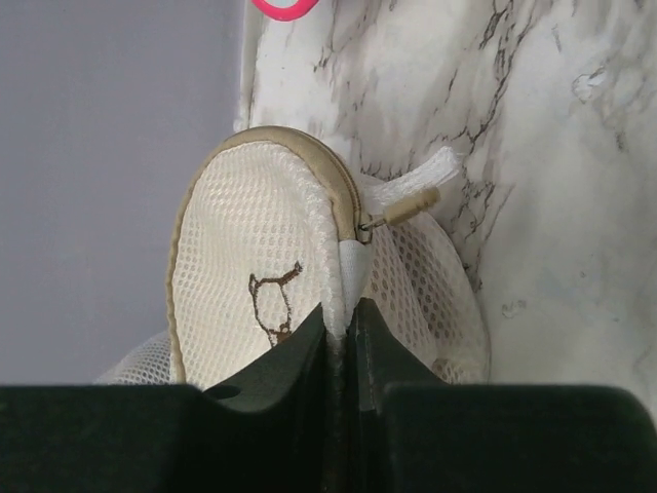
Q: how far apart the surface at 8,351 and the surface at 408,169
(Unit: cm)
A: About 34.5 cm.
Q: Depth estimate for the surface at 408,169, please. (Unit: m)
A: The camera is 0.213 m from the surface at 408,169.
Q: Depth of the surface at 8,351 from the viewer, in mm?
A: I'd estimate 365 mm.
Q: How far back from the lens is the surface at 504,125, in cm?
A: Looks like 16.8 cm.
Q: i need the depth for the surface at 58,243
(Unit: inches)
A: The depth is 13.8 in.
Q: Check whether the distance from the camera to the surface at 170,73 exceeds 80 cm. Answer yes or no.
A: No
